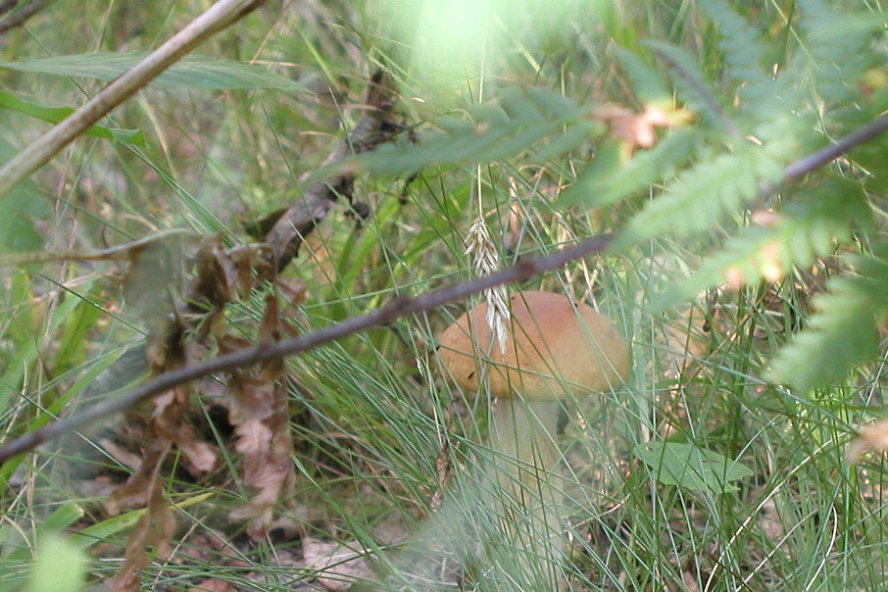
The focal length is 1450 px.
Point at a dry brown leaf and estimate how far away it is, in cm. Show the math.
Position in the image: (264, 419)
Edge pixels: (258, 535), (276, 281)
Span in the image = √((276 − 258)² + (535 − 281)²) = 255 px
Physical span ≈ 9.3 cm
Distance from the camera = focal length × physical span ÷ span in the image = 1450 × 9.3 ÷ 255 = 52.9 cm
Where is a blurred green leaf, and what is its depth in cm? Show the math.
Position in the image: (165, 80)
Edge pixels: (2, 62), (300, 86)
Span in the image = √((300 − 2)² + (86 − 62)²) = 299 px
Physical span ≈ 11.2 cm
Distance from the camera = focal length × physical span ÷ span in the image = 1450 × 11.2 ÷ 299 = 54.3 cm
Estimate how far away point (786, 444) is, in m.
0.771
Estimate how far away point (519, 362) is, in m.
0.790
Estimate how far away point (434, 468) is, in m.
0.789
